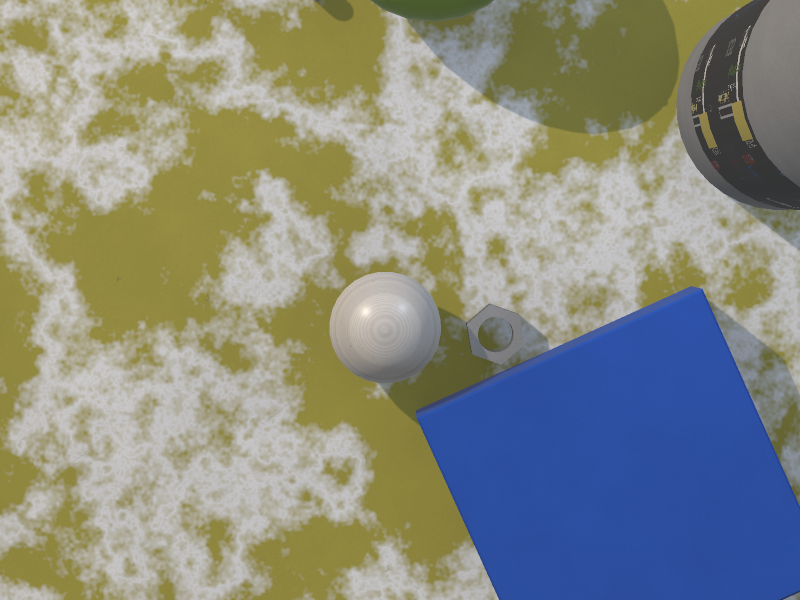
Q1. How far does the ball located at x=385, y=327 lie from the point of view of this shot?
A1. The depth is 750 mm.

Q2. Find the depth of pixel x=58, y=41.
A2. 786 mm, roughly.

Q3. How far apart, point to point, are pixel x=500, y=89 and pixel x=58, y=41?
A3. Roughly 162 mm in a straight line.

Q4. Given 1000 mm, is the nut located at x=514, y=340 nearer the camera than that?
A4. yes

Q5. Please tell me the depth of pixel x=780, y=203 as seen from the camera.
A5. Depth: 720 mm.

